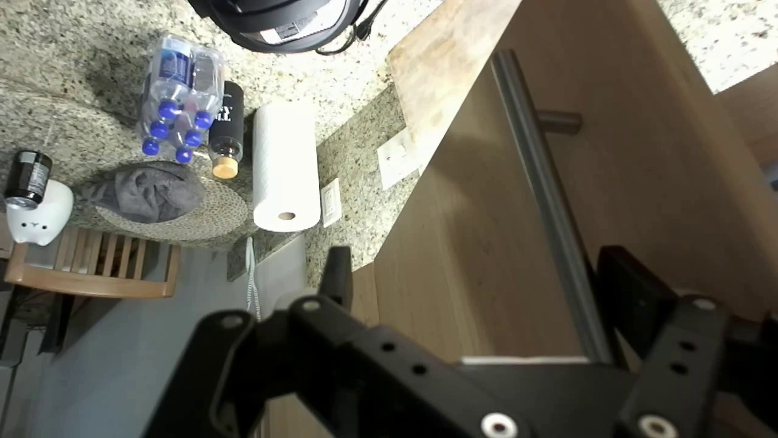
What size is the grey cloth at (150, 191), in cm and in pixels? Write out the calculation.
Physical size ≈ 29.9 cm
Edges: (85, 198), (203, 187)
Size in pixels = √((203 - 85)² + (198 - 187)²) = 119 px
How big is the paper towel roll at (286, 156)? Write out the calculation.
Physical size ≈ 32.2 cm
Edges: (286, 102), (286, 231)
Size in pixels = 231 - 102 = 129 px
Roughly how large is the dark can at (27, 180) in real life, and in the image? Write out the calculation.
Physical size ≈ 12.5 cm
Edges: (20, 209), (35, 151)
Size in pixels = √((35 - 20)² + (209 - 151)²) = 60 px
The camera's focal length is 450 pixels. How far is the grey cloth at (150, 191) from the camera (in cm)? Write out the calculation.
Depth = focal length · physical size / size in pixels = 450 · 29.9 / 119 = 113.1 cm
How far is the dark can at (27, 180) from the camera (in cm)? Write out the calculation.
Depth = focal length · physical size / size in pixels = 450 · 12.5 / 60 = 93.8 cm
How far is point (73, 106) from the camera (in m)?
0.881
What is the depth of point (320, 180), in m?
1.242
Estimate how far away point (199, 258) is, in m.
1.746
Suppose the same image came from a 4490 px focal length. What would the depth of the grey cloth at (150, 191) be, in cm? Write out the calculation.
Depth = focal length · physical size / size in pixels = 4490 · 29.9 / 119 = 1128.2 cm
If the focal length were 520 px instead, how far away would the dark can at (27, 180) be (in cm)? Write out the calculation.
Depth = focal length · physical size / size in pixels = 520 · 12.5 / 60 = 108.3 cm
